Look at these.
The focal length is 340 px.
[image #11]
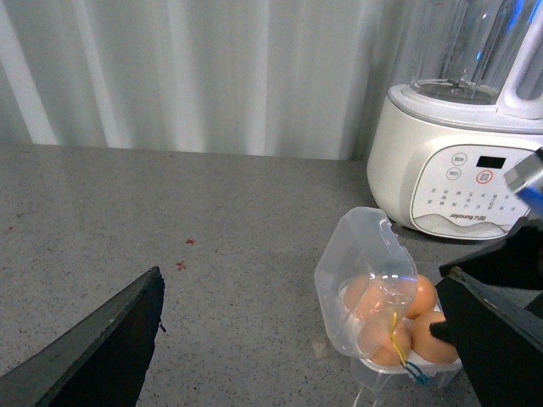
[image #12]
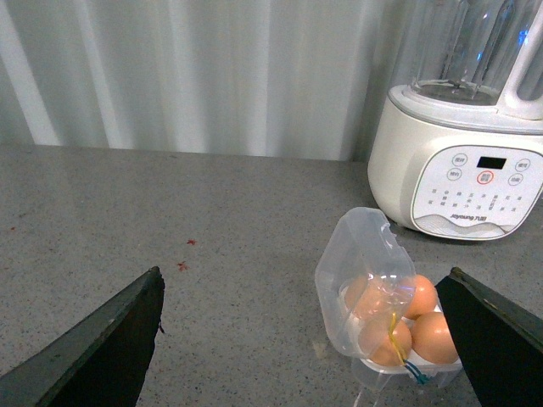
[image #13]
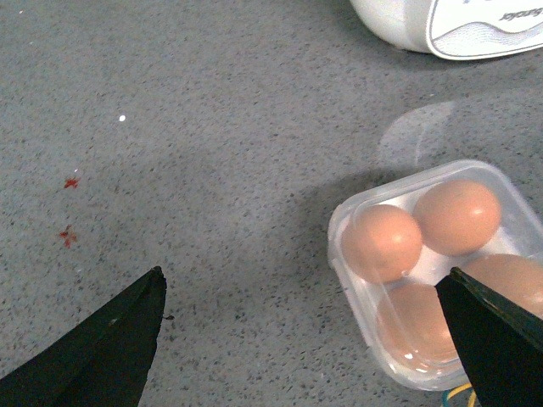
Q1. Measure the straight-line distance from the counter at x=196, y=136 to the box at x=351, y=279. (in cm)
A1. 17.2 cm

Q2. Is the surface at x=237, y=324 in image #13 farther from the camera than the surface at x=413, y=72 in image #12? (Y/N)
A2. N

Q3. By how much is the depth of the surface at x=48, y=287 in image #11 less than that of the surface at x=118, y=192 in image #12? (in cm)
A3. 19.0 cm

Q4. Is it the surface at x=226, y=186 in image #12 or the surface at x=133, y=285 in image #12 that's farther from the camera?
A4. the surface at x=226, y=186 in image #12

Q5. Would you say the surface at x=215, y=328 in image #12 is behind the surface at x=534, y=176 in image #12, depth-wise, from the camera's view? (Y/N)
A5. N

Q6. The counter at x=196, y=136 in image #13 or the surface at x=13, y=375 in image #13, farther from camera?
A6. the counter at x=196, y=136 in image #13

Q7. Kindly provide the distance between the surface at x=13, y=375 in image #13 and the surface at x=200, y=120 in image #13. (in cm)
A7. 24.8 cm

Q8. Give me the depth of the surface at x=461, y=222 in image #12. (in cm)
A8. 43.7 cm

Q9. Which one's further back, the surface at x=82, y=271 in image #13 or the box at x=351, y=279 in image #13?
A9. the surface at x=82, y=271 in image #13

